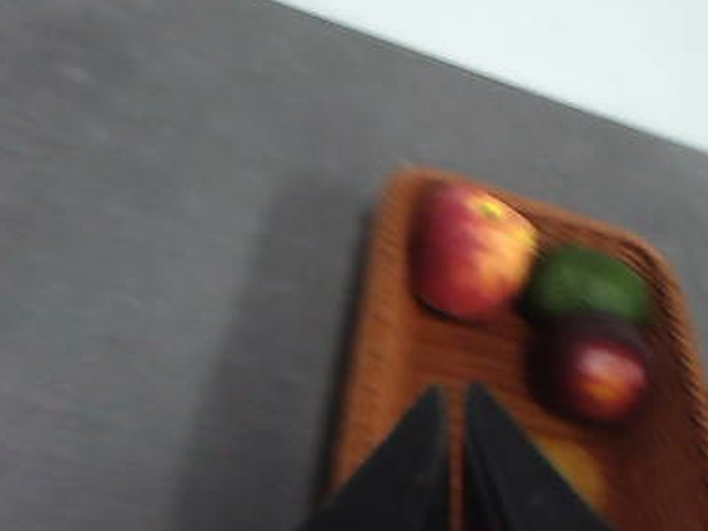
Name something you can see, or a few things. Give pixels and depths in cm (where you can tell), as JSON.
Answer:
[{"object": "basket", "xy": [377, 319], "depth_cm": 41.6}, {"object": "golden fruit", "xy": [575, 467]}]

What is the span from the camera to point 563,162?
717 mm

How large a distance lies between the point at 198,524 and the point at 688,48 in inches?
24.17

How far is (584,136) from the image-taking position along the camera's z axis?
0.77 meters

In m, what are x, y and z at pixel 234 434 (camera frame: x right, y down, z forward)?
(-0.055, 0.079, 0.422)

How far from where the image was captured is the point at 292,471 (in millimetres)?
416

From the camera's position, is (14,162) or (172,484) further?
(14,162)

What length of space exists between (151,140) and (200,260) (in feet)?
0.37

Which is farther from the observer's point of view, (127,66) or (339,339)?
(127,66)

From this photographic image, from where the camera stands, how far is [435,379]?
46.9 cm

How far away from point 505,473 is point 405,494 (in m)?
0.01

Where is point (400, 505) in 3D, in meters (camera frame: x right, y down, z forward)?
(0.005, 0.025, 0.090)

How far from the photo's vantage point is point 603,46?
0.76 metres

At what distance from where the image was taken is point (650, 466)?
0.45m

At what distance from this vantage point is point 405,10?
2.474 ft

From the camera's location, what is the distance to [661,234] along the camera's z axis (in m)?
0.68

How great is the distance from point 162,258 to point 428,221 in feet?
0.49

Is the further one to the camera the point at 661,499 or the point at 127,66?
the point at 127,66
